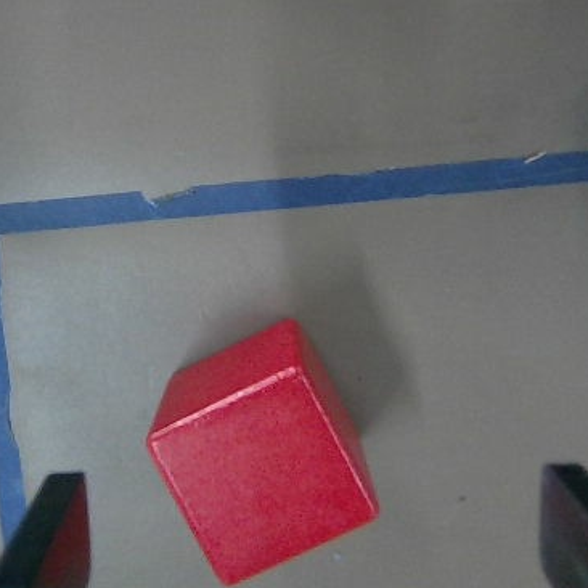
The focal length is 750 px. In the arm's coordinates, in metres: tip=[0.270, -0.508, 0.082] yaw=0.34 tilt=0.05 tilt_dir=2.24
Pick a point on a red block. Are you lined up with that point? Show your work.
Red block: pixel (253, 441)
Going straight down, the gripper lands at: (300, 418)
Error right in the image ≈ -0.013 m
Error up in the image ≈ -0.007 m
Image right, in the arm's axes = (cos(yaw), sin(yaw)) = (cos(0.34), sin(0.34)) = (0.943, 0.333)
Image up, in the arm's axes = (-sin(yaw), cos(yaw)) = (-0.333, 0.943)
Move = error right · image right + error up · image up = -0.013 · (0.943, 0.333) + (-0.007) · (-0.333, 0.943) = (-0.010, -0.011) m
Target = tip + move = (0.270, -0.508) + (-0.010, -0.011) = (0.260, -0.519) m
Length of the move = √((-0.010)² + (-0.011)²) = 0.015 m
Lined up (within 0.02 m)? 0.015 < 0.02, so yes
